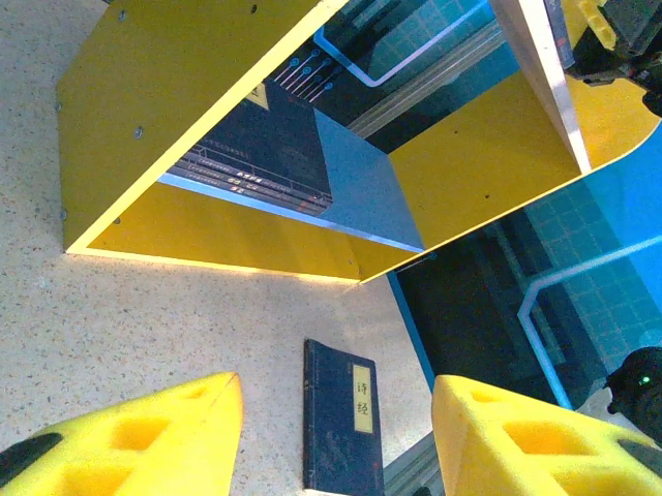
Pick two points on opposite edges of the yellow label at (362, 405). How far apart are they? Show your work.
Real size ≈ 9.4 cm
Edge pixels: (360, 365), (364, 431)
Size in the image = √((364 − 360)² + (431 − 365)²) = 66 px
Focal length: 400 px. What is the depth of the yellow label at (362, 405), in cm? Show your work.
Depth = focal length × real size / size in the image = 400 × 9.4 / 66 = 57.0 cm
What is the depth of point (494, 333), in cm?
80.0
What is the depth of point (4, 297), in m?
0.309
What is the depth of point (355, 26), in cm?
73.0
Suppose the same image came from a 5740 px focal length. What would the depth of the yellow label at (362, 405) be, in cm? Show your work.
Depth = focal length × real size / size in the image = 5740 × 9.4 / 66 = 817.5 cm
